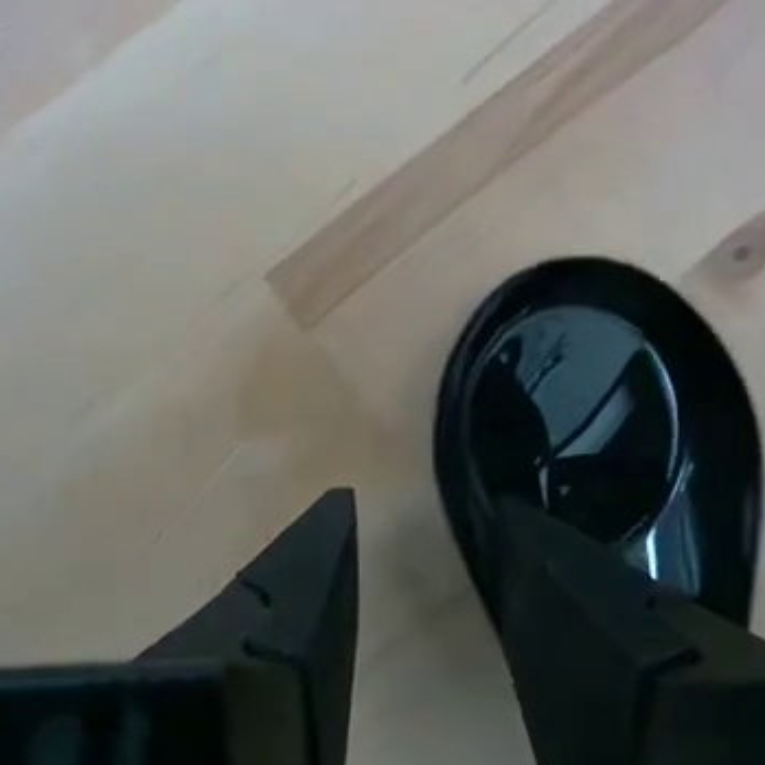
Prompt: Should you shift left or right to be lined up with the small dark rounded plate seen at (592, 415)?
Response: right

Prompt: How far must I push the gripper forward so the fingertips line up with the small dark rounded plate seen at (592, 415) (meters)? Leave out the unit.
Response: 0.011

